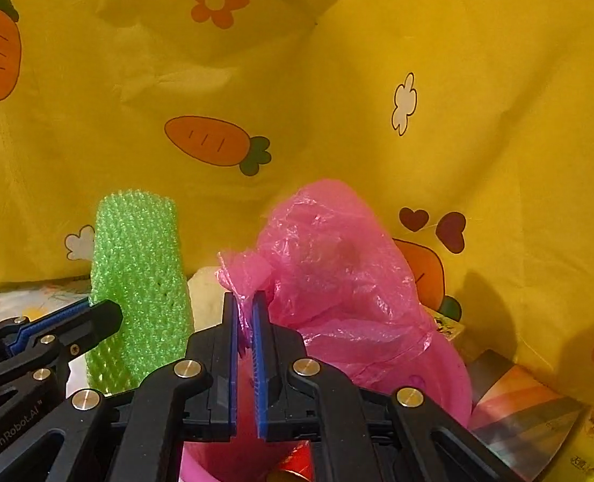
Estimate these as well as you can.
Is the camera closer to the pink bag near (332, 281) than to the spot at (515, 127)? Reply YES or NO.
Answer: YES
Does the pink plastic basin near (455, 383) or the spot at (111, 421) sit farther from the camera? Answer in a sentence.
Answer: In terms of distance to the camera, between the pink plastic basin near (455, 383) and the spot at (111, 421) the larger belongs to the pink plastic basin near (455, 383).
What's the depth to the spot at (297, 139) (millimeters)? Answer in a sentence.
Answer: The spot at (297, 139) sits 518 millimeters from the camera.
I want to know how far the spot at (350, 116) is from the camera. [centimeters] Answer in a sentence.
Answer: The depth of the spot at (350, 116) is 44.0 centimeters.
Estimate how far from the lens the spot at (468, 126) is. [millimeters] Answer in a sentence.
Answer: The camera sees the spot at (468, 126) at a depth of 285 millimeters.
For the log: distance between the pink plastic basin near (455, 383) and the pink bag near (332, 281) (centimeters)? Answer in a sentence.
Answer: The distance from the pink plastic basin near (455, 383) to the pink bag near (332, 281) is 16.0 centimeters.
